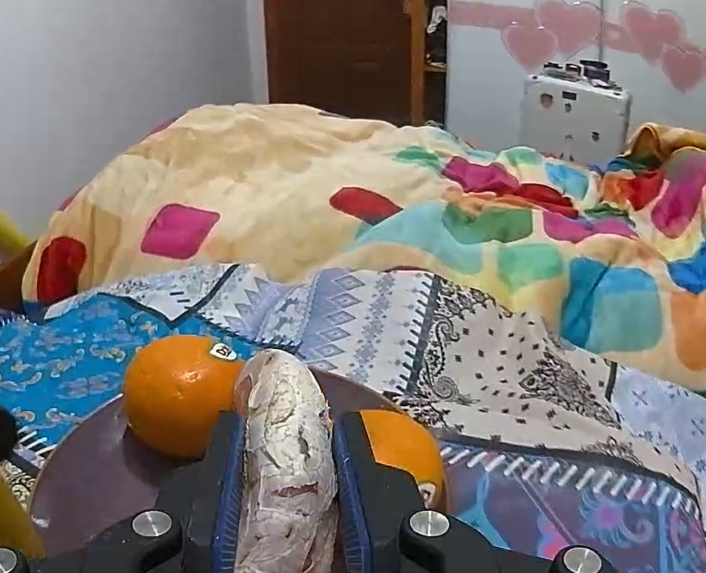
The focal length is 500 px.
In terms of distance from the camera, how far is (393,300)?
0.433 metres

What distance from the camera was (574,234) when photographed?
599mm

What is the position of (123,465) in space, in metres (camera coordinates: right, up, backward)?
(-0.117, -0.093, -0.230)

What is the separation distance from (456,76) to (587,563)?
202.9 centimetres

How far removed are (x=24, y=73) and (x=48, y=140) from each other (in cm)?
23.9

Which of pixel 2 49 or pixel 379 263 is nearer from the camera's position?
pixel 379 263

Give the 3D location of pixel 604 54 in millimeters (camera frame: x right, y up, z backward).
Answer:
(994, 884, -1626)

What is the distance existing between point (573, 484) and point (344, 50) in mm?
2596

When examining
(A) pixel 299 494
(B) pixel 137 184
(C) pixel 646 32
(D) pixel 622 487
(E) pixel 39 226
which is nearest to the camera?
(A) pixel 299 494

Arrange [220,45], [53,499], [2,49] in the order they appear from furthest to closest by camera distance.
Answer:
[220,45] > [2,49] > [53,499]

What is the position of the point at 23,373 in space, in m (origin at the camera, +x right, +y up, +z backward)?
(-0.230, -0.060, -0.298)

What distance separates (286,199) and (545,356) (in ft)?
1.214

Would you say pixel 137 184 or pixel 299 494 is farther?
pixel 137 184

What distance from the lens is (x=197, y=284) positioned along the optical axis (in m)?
0.493

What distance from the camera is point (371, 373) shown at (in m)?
0.393

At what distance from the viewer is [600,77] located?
148.1 centimetres

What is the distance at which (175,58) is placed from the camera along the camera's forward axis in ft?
6.356

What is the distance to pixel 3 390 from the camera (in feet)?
0.916

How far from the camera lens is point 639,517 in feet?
0.683

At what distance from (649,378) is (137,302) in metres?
0.496

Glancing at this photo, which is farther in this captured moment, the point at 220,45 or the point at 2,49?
the point at 220,45

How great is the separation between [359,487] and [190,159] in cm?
68.9

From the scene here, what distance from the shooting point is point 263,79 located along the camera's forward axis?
265.8 centimetres
